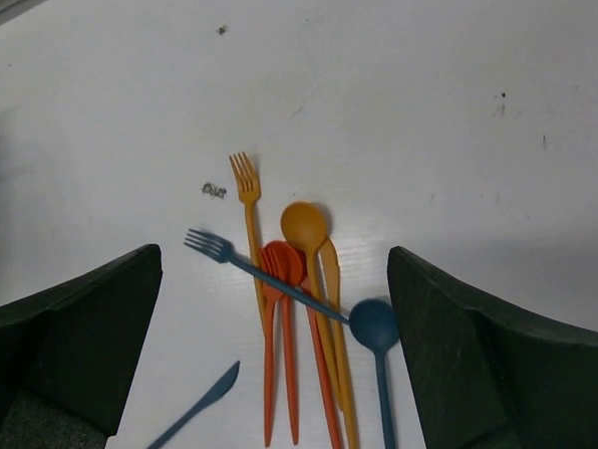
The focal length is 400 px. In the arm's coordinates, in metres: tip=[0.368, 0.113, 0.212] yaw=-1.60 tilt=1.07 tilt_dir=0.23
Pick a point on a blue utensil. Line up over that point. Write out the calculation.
Blue utensil: pixel (224, 384)
Going straight down, the gripper lands at: (382, 259)
Offset right in the picture ≈ -0.151 m
Offset up in the picture ≈ -0.116 m
Picture right, in the arm's axes = (cos(yaw), sin(yaw)) = (cos(-1.60), sin(-1.60)) = (-0.029, -1.000)
Picture up, in the arm's axes = (-sin(yaw), cos(yaw)) = (1.000, -0.029)
Move = offset right × picture right + offset up × picture up = -0.151 × (-0.029, -1.000) + (-0.116) × (1.000, -0.029) = (-0.112, 0.154) m
New position = tip + move = (0.368, 0.113) + (-0.112, 0.154) = (0.256, 0.267) m
Length of the move = √((-0.112)² + 0.154²) = 0.190 m
Lined up before the move (within 0.02 m)? 0.190 ≥ 0.02, so no
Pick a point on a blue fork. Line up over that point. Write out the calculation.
Blue fork: pixel (215, 247)
Going straight down, the gripper lands at: (382, 259)
Offset right in the picture ≈ -0.160 m
Offset up in the picture ≈ 0.011 m
Picture right, in the arm's axes = (cos(yaw), sin(yaw)) = (cos(-1.60), sin(-1.60)) = (-0.029, -1.000)
Picture up, in the arm's axes = (-sin(yaw), cos(yaw)) = (1.000, -0.029)
Move = offset right × picture right + offset up × picture up = -0.160 × (-0.029, -1.000) + 0.011 × (1.000, -0.029) = (0.016, 0.160) m
New position = tip + move = (0.368, 0.113) + (0.016, 0.160) = (0.384, 0.273) m
Length of the move = √(0.016² + 0.160²) = 0.161 m
Lined up before the move (within 0.02 m)? 0.161 ≥ 0.02, so no
